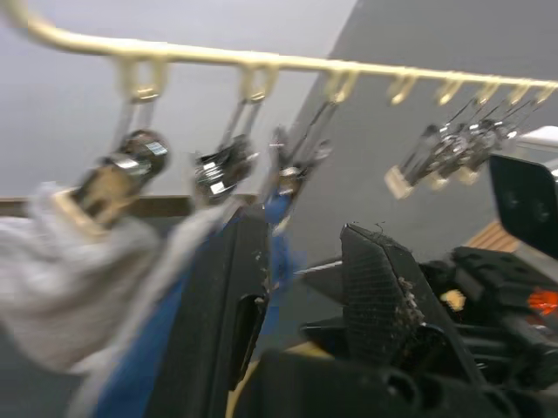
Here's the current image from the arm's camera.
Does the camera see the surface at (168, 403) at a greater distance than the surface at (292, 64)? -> No.
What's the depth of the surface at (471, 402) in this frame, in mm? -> 53mm.
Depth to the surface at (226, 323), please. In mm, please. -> 61mm.
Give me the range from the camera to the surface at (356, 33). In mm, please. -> 864mm.
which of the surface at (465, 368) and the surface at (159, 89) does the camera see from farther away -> The surface at (159, 89).
